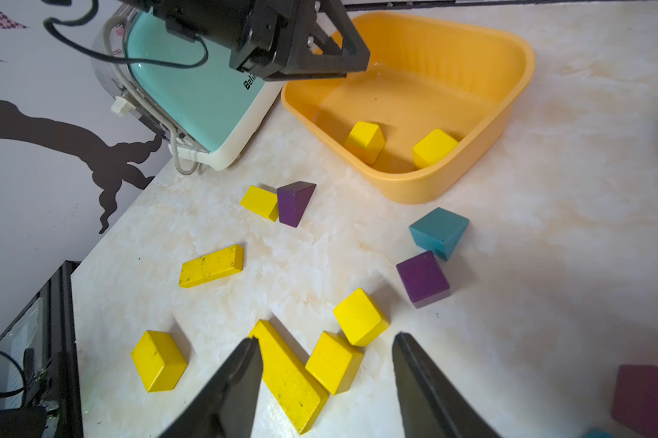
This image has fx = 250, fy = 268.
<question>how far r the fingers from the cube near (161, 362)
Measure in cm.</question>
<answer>25.3 cm</answer>
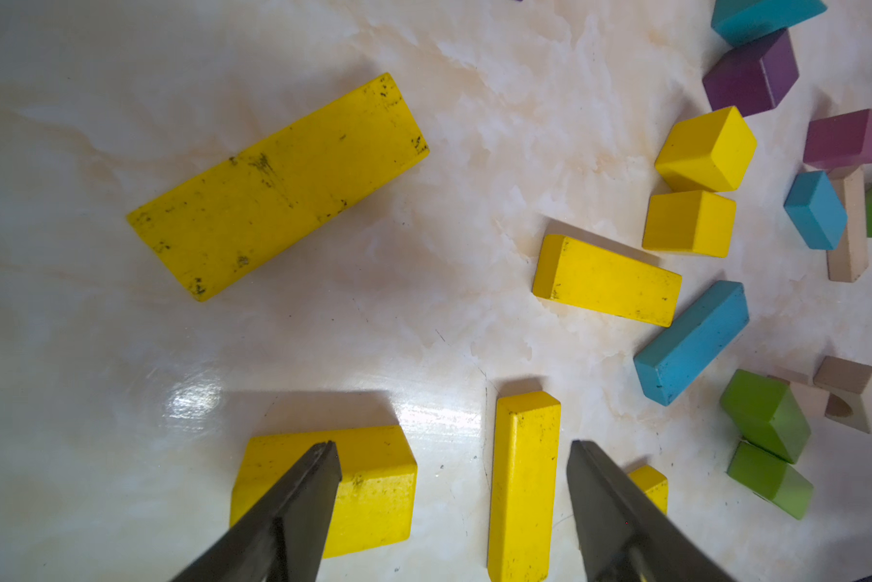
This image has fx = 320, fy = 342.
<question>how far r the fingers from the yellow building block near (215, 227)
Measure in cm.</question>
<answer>9.7 cm</answer>
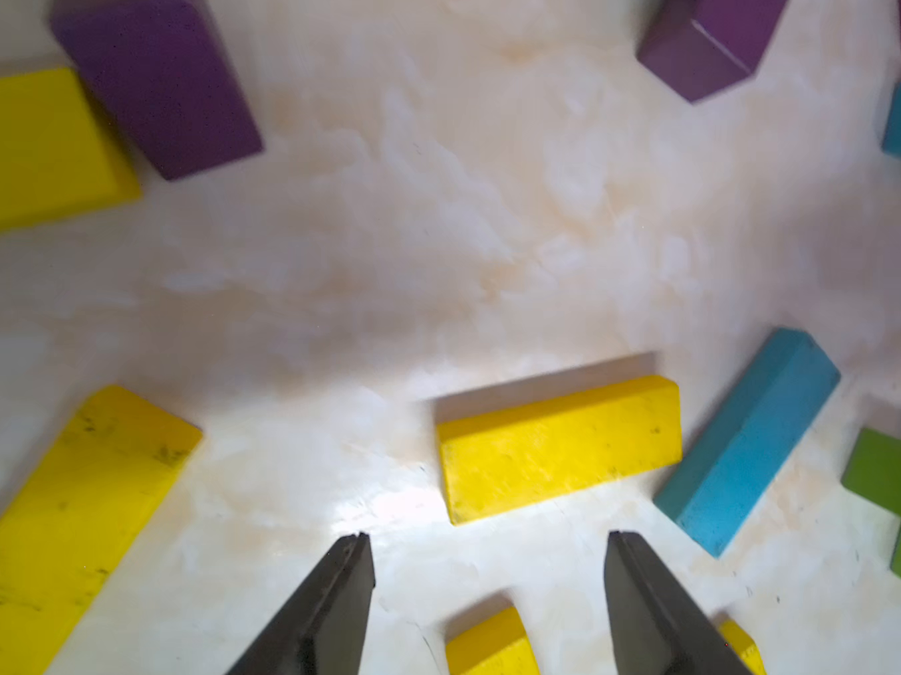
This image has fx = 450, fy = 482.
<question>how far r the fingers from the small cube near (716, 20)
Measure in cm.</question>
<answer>15.8 cm</answer>
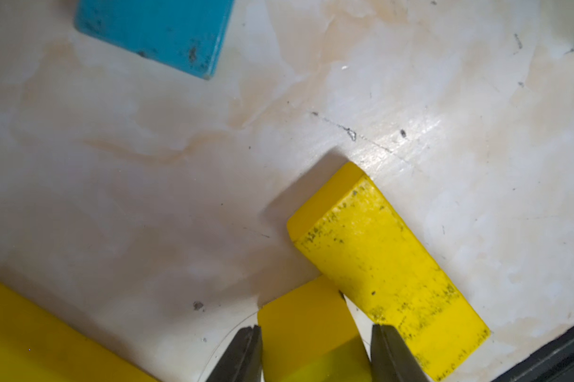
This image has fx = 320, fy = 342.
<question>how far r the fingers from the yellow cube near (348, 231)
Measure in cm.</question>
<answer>3.4 cm</answer>
